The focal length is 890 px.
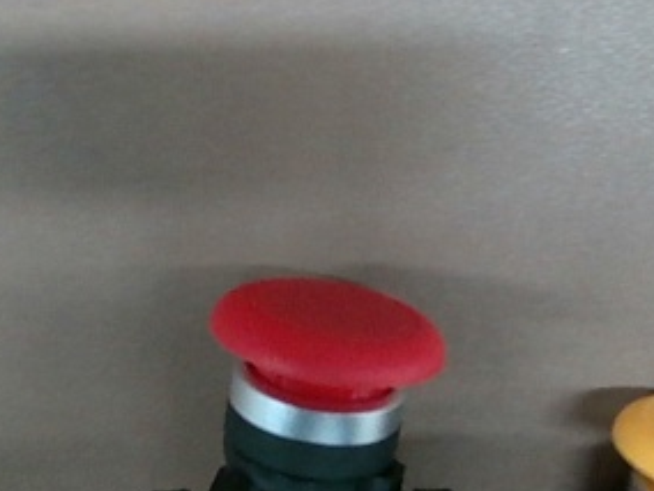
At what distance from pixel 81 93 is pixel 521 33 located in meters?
0.082

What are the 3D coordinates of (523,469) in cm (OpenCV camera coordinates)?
(3.9, 4.4, 17.7)

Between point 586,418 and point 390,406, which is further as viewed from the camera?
point 586,418

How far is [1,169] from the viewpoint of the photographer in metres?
0.171

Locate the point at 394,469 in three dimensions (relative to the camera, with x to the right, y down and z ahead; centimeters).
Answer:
(1.2, 3.7, 15.1)

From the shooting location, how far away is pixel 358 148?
16.6cm

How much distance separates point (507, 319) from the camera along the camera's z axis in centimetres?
17.1

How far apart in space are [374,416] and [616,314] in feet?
0.190

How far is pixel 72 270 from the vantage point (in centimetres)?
17.4

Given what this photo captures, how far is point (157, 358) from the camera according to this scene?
0.578ft

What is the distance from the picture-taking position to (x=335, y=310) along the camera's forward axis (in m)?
0.151

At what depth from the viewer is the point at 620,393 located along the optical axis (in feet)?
0.569

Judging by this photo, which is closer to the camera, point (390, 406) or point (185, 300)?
point (390, 406)

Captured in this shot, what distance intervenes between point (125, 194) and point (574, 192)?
0.085 m

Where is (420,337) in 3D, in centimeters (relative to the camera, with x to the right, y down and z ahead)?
(1.5, 1.5, 14.5)

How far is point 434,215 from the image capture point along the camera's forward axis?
168 mm

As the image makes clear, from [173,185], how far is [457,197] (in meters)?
0.053

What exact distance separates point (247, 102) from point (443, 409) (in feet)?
0.231

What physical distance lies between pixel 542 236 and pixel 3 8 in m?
0.109

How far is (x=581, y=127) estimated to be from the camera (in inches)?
6.44

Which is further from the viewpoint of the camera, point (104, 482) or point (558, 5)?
point (104, 482)
